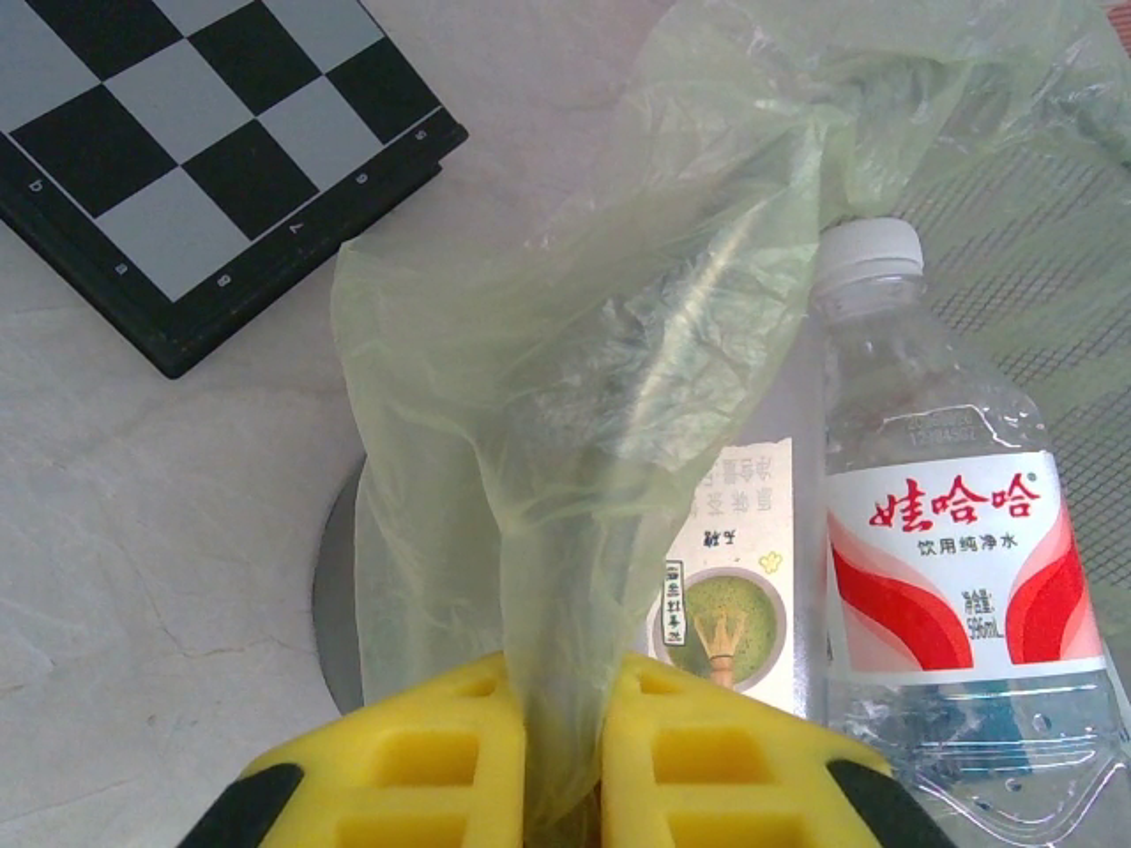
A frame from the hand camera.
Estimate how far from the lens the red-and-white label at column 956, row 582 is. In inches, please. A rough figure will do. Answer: Approximately 6 in.
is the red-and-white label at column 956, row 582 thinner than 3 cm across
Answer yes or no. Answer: No.
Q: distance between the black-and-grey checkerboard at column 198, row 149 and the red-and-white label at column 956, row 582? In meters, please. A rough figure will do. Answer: Approximately 0.31 m.
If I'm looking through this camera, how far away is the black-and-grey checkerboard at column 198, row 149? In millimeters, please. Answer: Approximately 287 mm.
